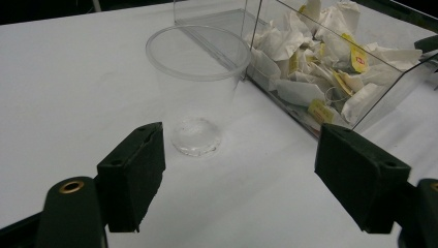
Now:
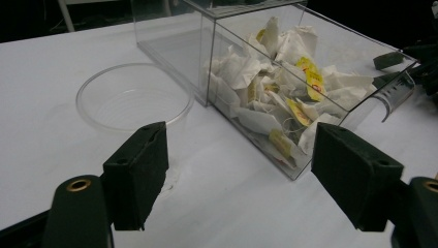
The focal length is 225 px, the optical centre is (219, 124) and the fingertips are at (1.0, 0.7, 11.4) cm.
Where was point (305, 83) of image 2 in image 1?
[349, 55]
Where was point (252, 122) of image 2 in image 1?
[292, 93]
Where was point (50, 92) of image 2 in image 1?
[96, 62]
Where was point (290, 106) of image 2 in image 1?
[334, 76]
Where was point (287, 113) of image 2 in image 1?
[329, 83]
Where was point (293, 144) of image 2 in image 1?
[336, 112]
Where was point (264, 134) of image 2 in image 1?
[304, 106]
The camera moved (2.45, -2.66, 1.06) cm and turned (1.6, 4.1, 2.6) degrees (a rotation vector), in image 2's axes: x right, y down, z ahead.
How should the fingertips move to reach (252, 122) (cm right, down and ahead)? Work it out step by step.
Same point in image 1: (292, 93)
Lens distortion: small
Without the rotation = (292, 93) rotated by (-1.6, -4.1, -2.6) degrees = (273, 97)
Parallax in y = 97 - 122 = -25 px
Pixels from centre = 97 - 124 = -27 px
Depth = (focal length × move down - pixels from centre × move ahead) / parallax = (225 × (-2.66) - (-27) × 1.06) / (-25) = (-598.5 - (-28.62)) / (-25) = -569.88 / (-25) = 22.8 cm
Right of the camera = (x - centre x) × depth / focal length = (252 - 219) × 22.8 / 225 = 3.3 cm
Down from the camera = (y - centre y) × depth / focal length = (122 - 124) × 22.8 / 225 = -0.2 cm
From the fingertips = (right, down, depth) - fingertips = (3.3, -0.2, 22.8) - (1.0, 0.7, 11.4) = (2.3, -0.9, 11.4) cm
Would closing now pinch that exact spot? no
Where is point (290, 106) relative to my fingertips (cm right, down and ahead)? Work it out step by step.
Same point in image 1: (334, 76)
Lens distortion: small
Without the rotation = (334, 76) rotated by (-1.6, -4.1, -2.6) degrees = (312, 79)
Parallax in y = 79 - 106 = -27 px
Pixels from centre = 79 - 124 = -45 px
Depth = (focal length × move down - pixels from centre × move ahead) / parallax = (225 × (-2.66) - (-45) × 1.06) / (-27) = (-598.5 - (-47.7)) / (-27) = -550.8 / (-27) = 20.4 cm
Right of the camera = (x - centre x) × depth / focal length = (290 - 219) × 20.4 / 225 = 6.4 cm
Down from the camera = (y - centre y) × depth / focal length = (106 - 124) × 20.4 / 225 = -1.6 cm
From the fingertips = (right, down, depth) - fingertips = (6.4, -1.6, 20.4) - (1.0, 0.7, 11.4) = (5.4, -2.3, 9.0) cm
Would closing now pinch that exact spot? no
